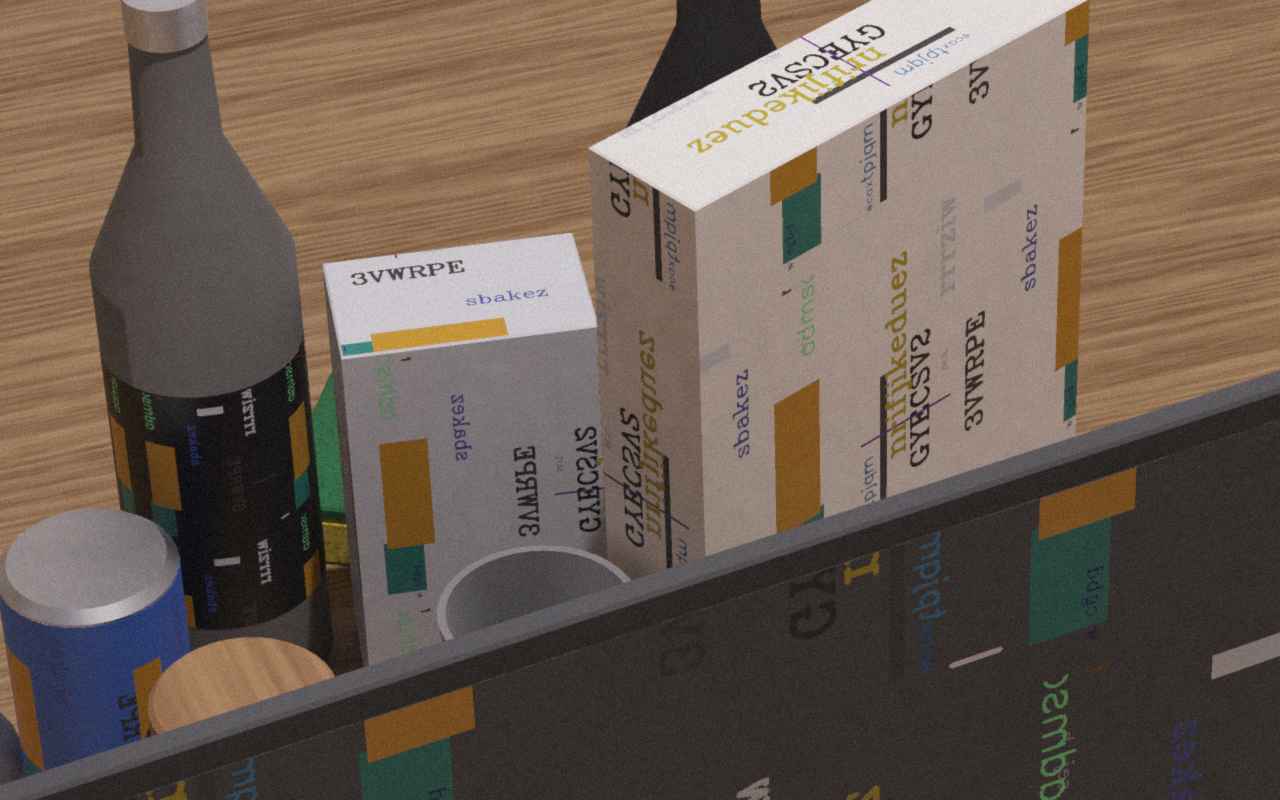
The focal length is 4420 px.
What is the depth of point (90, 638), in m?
1.566
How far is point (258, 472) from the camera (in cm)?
164.3
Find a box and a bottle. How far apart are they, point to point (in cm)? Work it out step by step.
Box: pixel (461, 420), depth ≈ 161.9 cm
Bottle: pixel (208, 353), depth ≈ 160.4 cm
Offset in the image plane ≈ 9.4 cm
Depth offset = 161.9 - 160.4 = 1.5 cm
Total distance = √(offset in the image plane² + depth offset²) = √(9.4² + 1.5²) = 9.5 cm
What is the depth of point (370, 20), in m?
2.105
